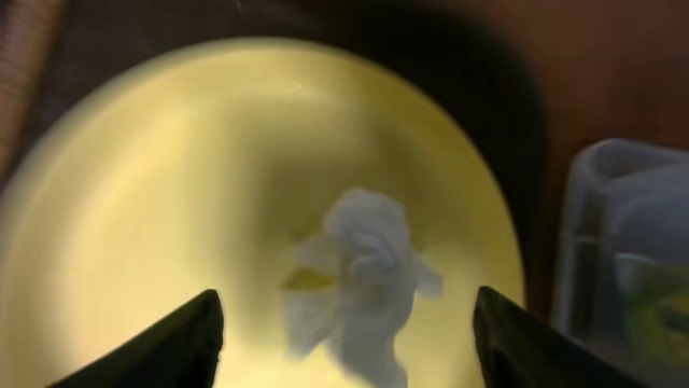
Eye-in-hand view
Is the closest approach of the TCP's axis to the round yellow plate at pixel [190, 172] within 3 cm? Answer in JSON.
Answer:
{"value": false}
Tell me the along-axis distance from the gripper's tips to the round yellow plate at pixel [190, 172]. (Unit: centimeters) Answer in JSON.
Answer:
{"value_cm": 6.0}
